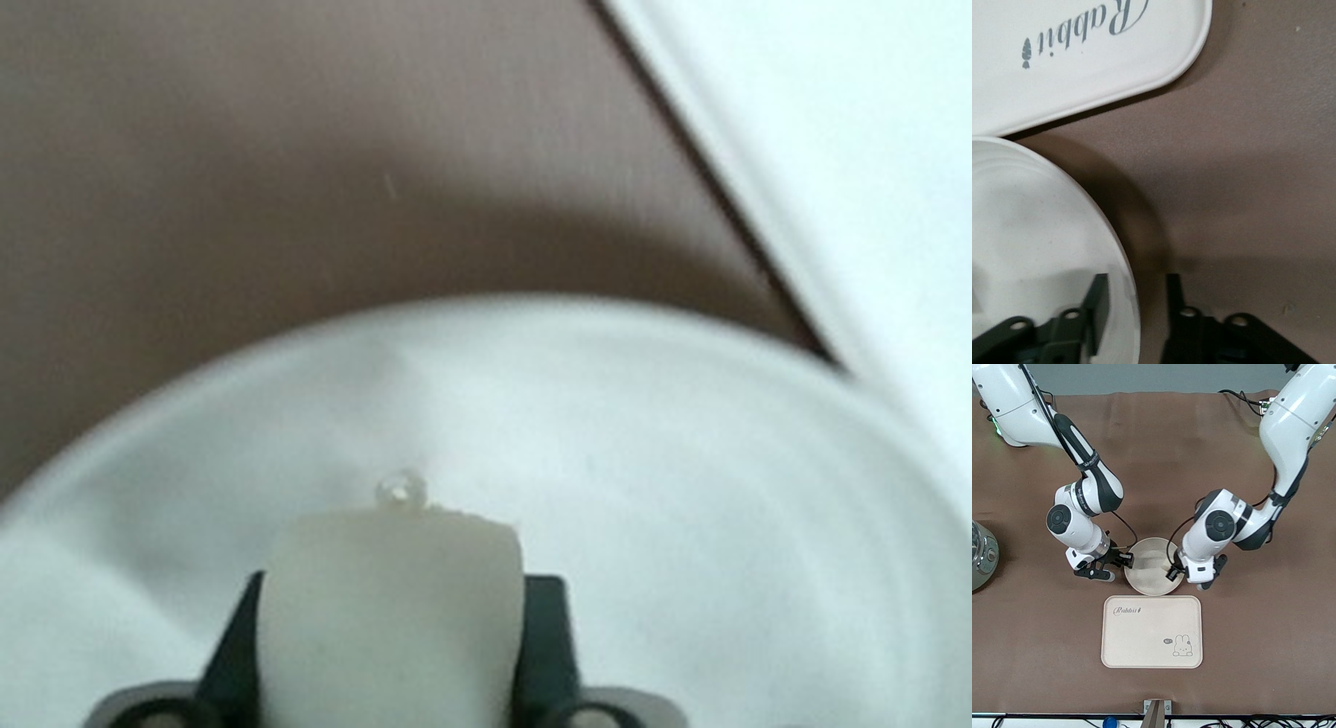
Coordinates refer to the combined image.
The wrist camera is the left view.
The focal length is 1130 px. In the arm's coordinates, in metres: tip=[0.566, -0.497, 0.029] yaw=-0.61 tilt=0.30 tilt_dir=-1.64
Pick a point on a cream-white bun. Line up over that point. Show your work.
Cream-white bun: pixel (382, 715)
Going straight down, the gripper lands at: (384, 551)
Gap right in the image ≈ -0.005 m
Gap up in the image ≈ 0.026 m (as if seen from straight overhead; perspective puts the point's pixel below the landing spot)
Image right, in the arm's axes = (cos(yaw), sin(yaw)) = (cos(-0.61), sin(-0.61)) = (0.820, -0.573)
Image up, in the arm's axes = (-sin(yaw), cos(yaw)) = (0.573, 0.820)
Move = gap right × image right + gap up × image up = -0.005 × (0.820, -0.573) + 0.026 × (0.573, 0.820) = (0.011, 0.024) m
Target = tip + move = (0.566, -0.497) + (0.011, 0.024) = (0.577, -0.473) m
Distance to move = √(0.011² + 0.024²) = 0.026 m
Lined up before moving (within 0.02 m)? 0.026 ≥ 0.02, so no
